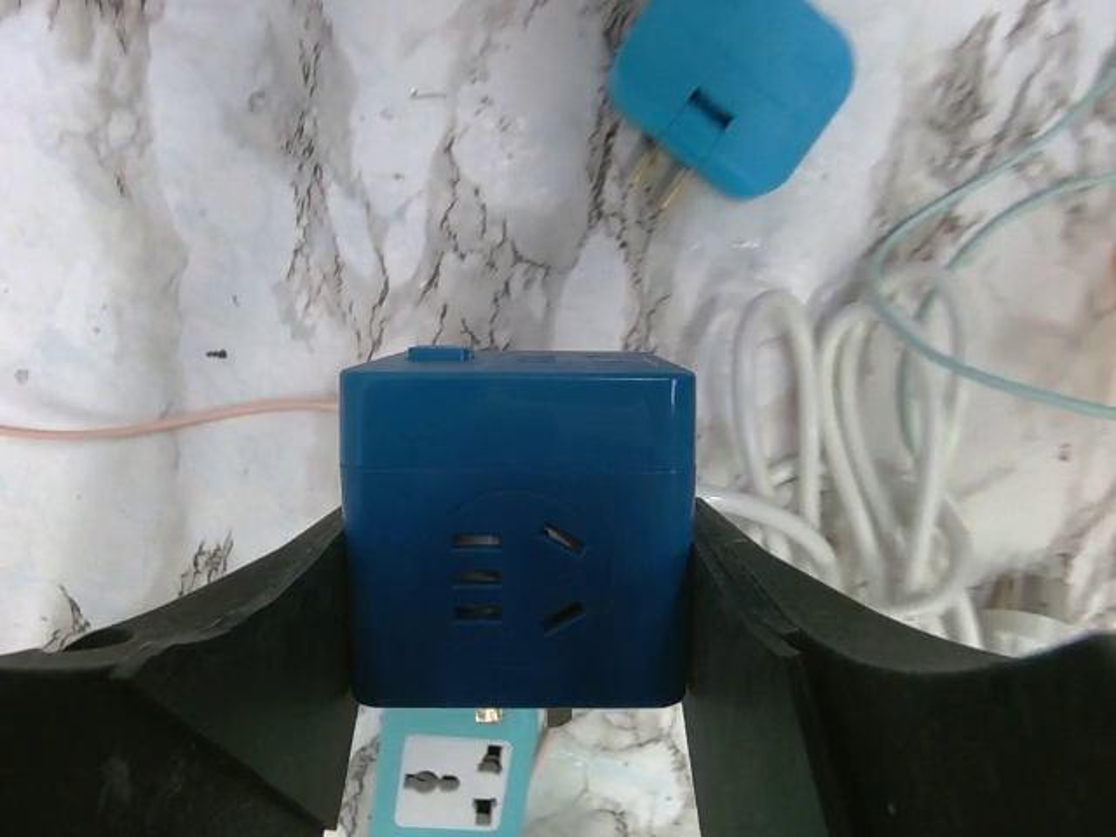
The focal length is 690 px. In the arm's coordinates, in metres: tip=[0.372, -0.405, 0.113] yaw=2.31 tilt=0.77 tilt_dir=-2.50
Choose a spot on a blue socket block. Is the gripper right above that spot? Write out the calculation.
Blue socket block: at (517, 483)
Where the gripper would land: (533, 512)
Gap right in the picture ≈ -0.004 m
Gap up in the picture ≈ 0.013 m
Picture right, in the arm's axes = (cos(yaw), sin(yaw)) = (cos(2.31), sin(2.31)) = (-0.674, 0.739)
Picture up, in the arm's axes = (-sin(yaw), cos(yaw)) = (-0.739, -0.674)
Move = gap right · picture right + gap up · picture up = -0.004 · (-0.674, 0.739) + 0.013 · (-0.739, -0.674) = (-0.007, -0.012) m
Goal = tip + move = (0.372, -0.405) + (-0.007, -0.012) = (0.365, -0.417) m
Distance to move = √((-0.007)² + (-0.012)²) = 0.014 m
Lined up (within 0.02 m)? 0.014 < 0.02, so yes
